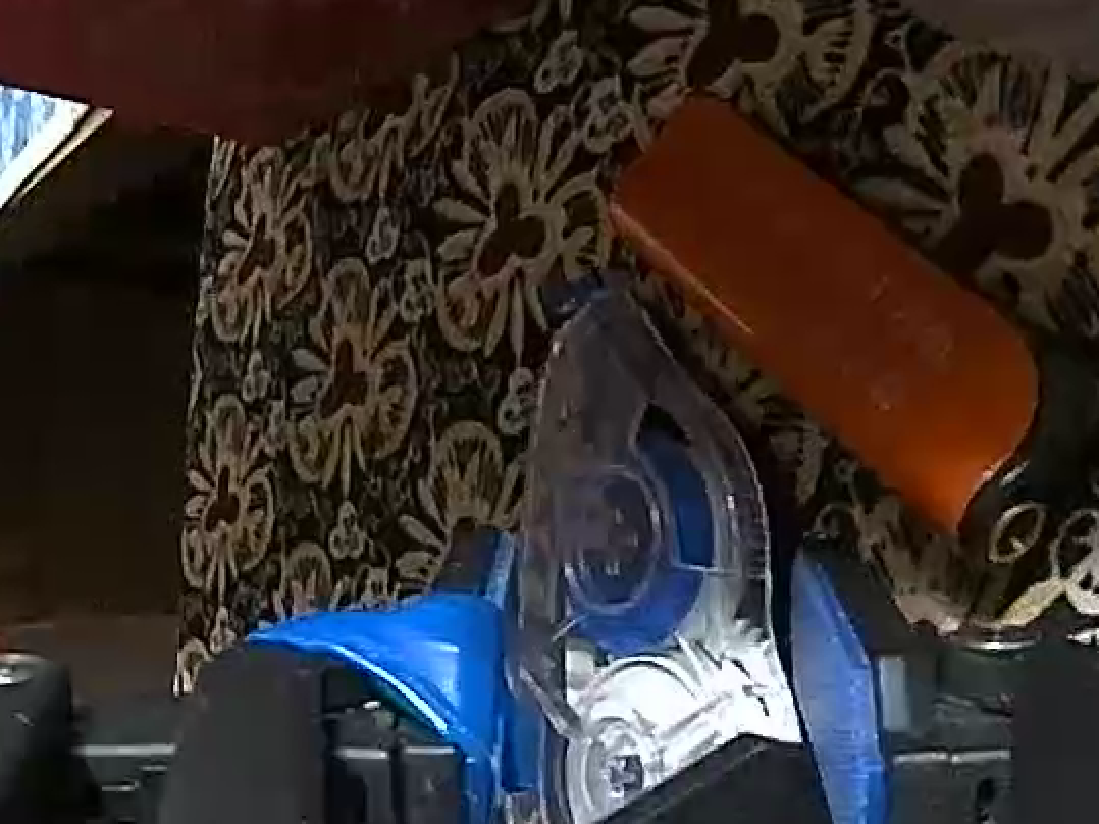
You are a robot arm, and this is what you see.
Measured against the dispenser at x=645, y=602, does the orange lighter at x=839, y=306 sit left or right in the frame?
Right
Is the orange lighter at x=839, y=306 narrow enough to fit between the fingers when they open to 4 centimeters?
Yes
In the image, is the orange lighter at x=839, y=306 down or up with respect to the dispenser at x=645, y=602?
Up
